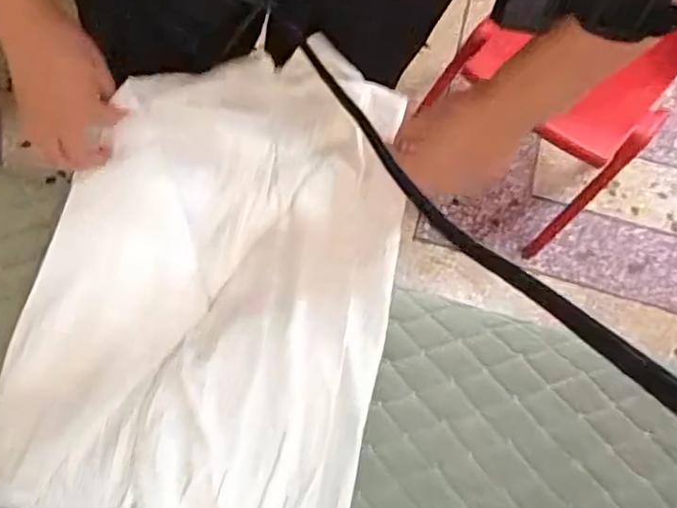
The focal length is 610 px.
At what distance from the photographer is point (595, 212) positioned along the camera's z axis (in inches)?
52.51

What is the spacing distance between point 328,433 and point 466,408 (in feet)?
0.497

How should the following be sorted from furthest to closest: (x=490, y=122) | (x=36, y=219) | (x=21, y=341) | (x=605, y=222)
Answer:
1. (x=605, y=222)
2. (x=36, y=219)
3. (x=21, y=341)
4. (x=490, y=122)

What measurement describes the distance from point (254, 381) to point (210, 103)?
270 mm

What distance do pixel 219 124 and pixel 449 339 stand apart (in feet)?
1.048

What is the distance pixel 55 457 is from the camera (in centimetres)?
51.6

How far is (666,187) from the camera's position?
1.378m

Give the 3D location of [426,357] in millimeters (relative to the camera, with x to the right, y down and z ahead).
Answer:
(83, 106, 651)

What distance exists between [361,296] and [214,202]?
0.168m

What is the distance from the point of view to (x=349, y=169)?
1.967 ft

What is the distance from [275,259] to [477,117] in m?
0.217

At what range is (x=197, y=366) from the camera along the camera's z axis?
1.794 feet

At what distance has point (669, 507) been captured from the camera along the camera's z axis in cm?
62.9

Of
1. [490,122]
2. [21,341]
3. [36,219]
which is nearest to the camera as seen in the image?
[490,122]

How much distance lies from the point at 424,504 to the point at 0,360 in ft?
1.403

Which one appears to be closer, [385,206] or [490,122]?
[490,122]

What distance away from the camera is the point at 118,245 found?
22.02 inches

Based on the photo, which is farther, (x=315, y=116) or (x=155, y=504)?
(x=315, y=116)

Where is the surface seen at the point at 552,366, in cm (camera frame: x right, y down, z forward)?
(20.3, 11.3, 65.9)

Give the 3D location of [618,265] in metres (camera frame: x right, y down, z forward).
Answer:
(0.507, 0.027, 1.288)

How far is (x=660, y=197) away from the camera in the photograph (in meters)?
1.376

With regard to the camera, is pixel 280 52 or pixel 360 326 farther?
pixel 280 52

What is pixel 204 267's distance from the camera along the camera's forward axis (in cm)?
58.0
